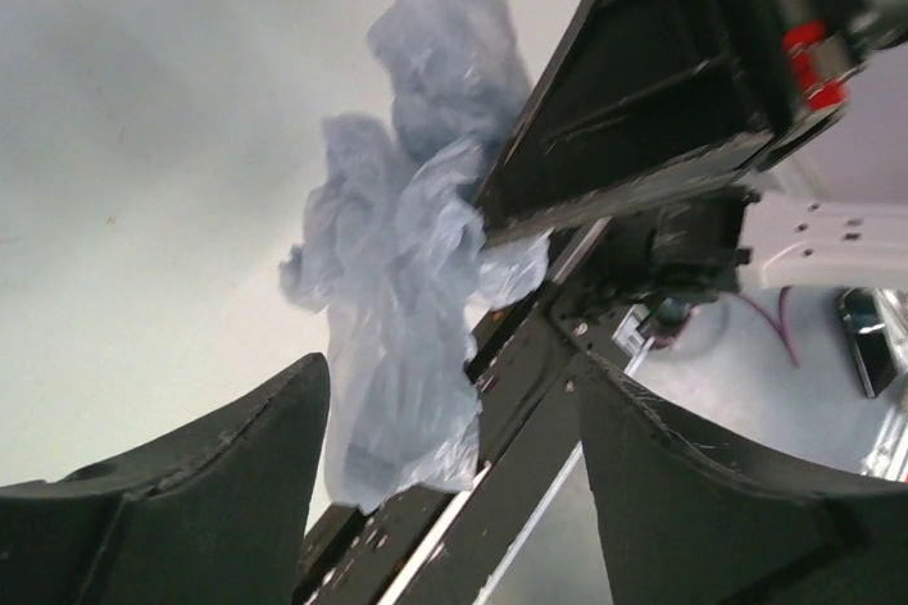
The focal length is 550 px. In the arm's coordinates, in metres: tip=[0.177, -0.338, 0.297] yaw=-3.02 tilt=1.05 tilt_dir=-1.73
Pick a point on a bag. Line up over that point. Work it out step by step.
Bag: pixel (404, 310)
Going straight down, the gripper lands at: (451, 365)
Offset right in the picture ≈ -0.011 m
Offset up in the picture ≈ 0.014 m
Picture right, in the arm's axes = (cos(yaw), sin(yaw)) = (cos(-3.02), sin(-3.02)) = (-0.993, -0.121)
Picture up, in the arm's axes = (-sin(yaw), cos(yaw)) = (0.121, -0.993)
Move = offset right × picture right + offset up × picture up = -0.011 × (-0.993, -0.121) + 0.014 × (0.121, -0.993) = (0.013, -0.013) m
Goal = tip + move = (0.177, -0.338) + (0.013, -0.013) = (0.190, -0.351) m
Distance to move = √(0.013² + (-0.013)²) = 0.018 m
Lined up before the move (within 0.02 m)? 0.018 < 0.02, so yes
